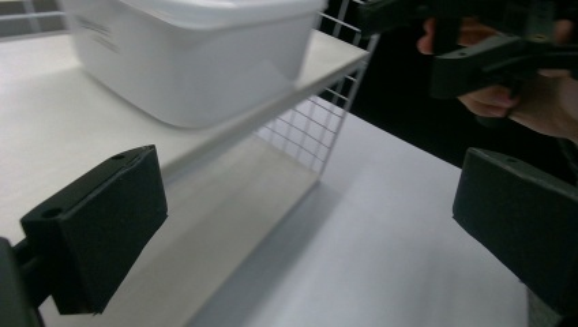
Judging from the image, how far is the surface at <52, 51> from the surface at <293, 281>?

Around 28.7 cm.

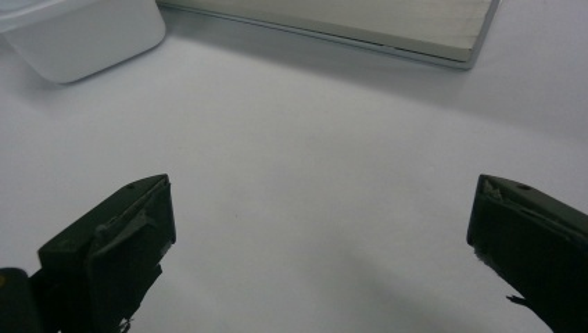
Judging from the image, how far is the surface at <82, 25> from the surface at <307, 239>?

Around 24.3 cm.

